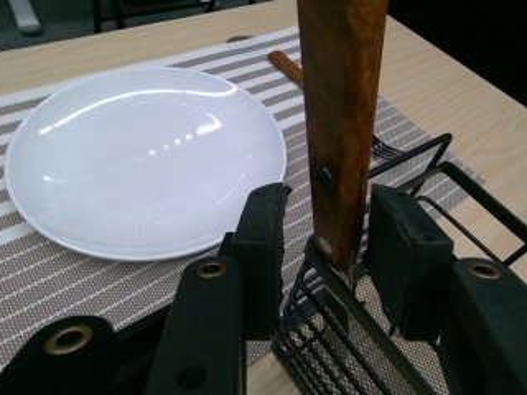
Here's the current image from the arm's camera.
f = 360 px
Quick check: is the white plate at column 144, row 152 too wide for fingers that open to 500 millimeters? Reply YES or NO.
NO

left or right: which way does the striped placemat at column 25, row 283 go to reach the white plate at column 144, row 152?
right

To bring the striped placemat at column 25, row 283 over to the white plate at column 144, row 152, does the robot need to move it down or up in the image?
up

